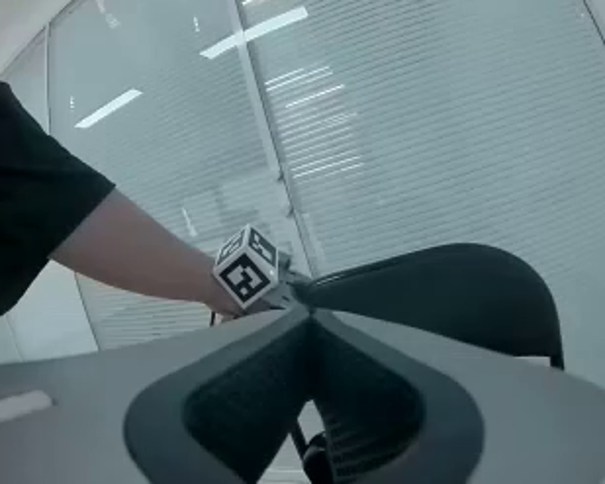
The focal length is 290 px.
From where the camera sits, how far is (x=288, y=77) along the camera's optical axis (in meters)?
0.812

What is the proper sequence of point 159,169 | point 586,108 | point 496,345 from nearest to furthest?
point 496,345
point 586,108
point 159,169

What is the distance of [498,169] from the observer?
2.328ft

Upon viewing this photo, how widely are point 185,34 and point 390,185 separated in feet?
3.000

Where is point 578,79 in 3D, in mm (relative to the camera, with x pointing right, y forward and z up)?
(824, 575, 431)

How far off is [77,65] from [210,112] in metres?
0.864

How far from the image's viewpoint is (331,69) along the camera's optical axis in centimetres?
77.2

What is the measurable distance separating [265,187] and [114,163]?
0.674 meters

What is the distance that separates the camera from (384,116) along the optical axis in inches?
30.02

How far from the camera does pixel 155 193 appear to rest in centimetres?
102.4

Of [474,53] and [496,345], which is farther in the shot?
[474,53]

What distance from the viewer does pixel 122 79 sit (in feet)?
3.237

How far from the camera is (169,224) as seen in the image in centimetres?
103.0

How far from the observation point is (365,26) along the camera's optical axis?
0.714m

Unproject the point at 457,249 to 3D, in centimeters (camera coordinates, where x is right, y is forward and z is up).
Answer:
(21.9, 39.8, -1.8)

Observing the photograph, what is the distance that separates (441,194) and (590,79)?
607mm

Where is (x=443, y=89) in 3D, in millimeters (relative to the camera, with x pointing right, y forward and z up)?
(401, 700, 416)

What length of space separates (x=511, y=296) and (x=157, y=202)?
1.073 metres

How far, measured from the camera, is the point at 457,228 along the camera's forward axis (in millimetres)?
777

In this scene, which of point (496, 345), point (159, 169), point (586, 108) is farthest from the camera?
point (159, 169)

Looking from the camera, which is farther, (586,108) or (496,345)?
(586,108)

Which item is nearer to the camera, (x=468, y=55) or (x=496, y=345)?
(x=496, y=345)

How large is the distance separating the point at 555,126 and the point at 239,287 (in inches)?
35.95
